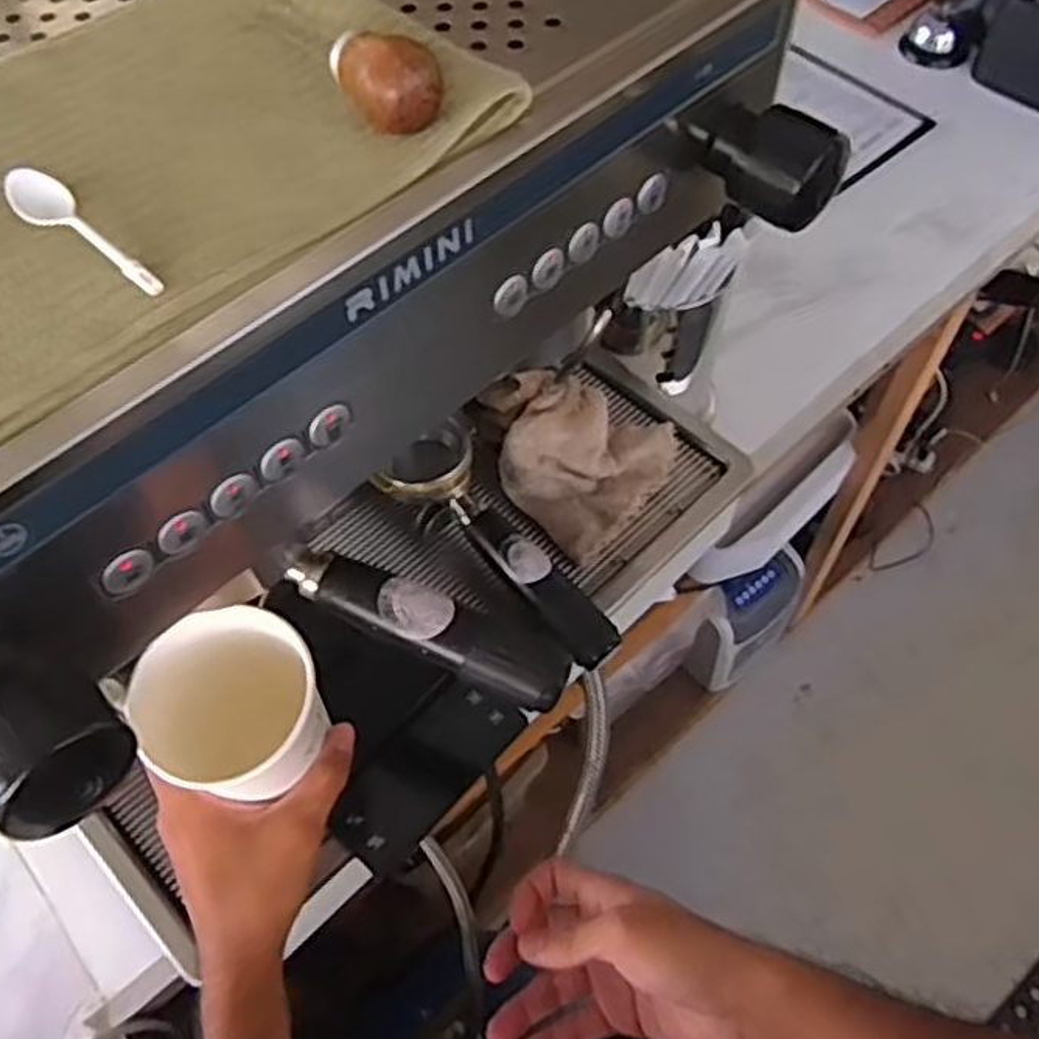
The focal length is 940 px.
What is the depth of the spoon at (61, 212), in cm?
34.6
